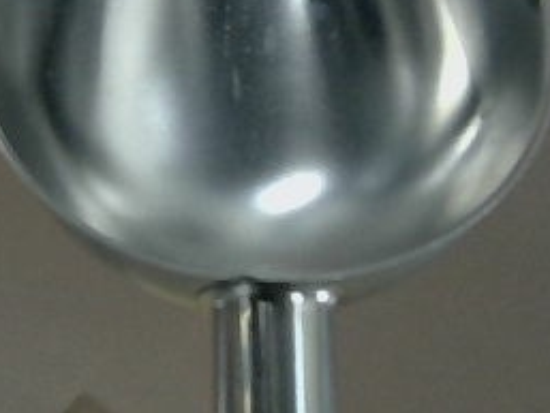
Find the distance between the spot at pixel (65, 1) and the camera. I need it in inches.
4.4 inches or so.
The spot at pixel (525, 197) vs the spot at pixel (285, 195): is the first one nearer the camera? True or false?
False.
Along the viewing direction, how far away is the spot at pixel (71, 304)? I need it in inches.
Depth: 15.2 inches.
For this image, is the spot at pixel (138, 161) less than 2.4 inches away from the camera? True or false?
False.
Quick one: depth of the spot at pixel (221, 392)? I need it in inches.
Around 4.1 inches.
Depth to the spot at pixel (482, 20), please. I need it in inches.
4.6 inches, roughly.
